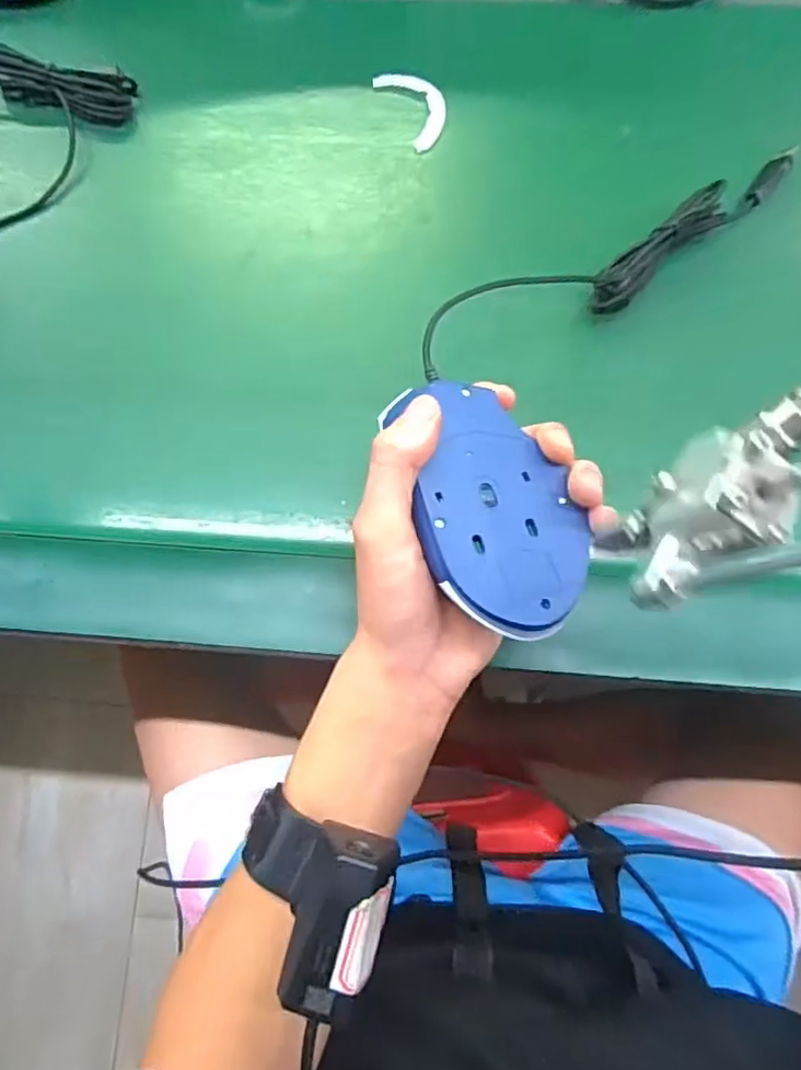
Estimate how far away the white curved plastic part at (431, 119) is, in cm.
41.4
